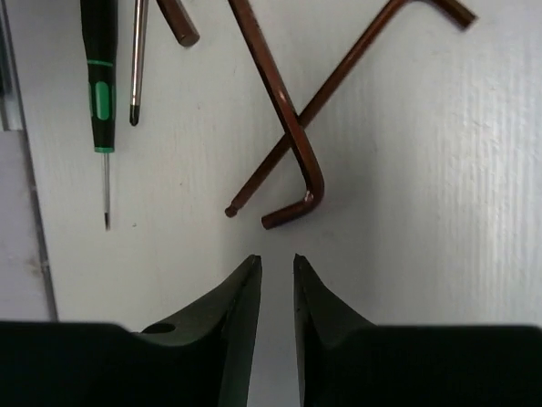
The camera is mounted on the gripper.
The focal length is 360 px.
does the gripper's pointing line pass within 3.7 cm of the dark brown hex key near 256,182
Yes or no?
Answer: Yes.
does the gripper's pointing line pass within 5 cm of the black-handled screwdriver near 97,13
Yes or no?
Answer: No.
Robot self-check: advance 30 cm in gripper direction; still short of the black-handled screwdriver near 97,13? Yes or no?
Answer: No.
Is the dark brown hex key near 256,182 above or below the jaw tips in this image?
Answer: Above.
